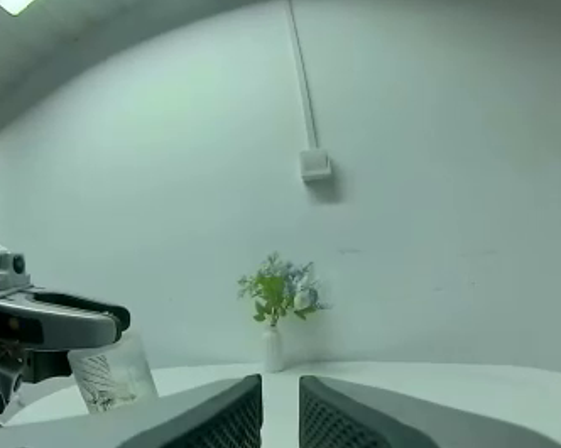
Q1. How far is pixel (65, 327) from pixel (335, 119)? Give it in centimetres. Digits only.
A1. 89

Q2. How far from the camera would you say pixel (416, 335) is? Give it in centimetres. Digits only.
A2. 68

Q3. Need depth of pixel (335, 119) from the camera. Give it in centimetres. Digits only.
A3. 84

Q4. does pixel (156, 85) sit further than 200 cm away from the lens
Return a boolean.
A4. False

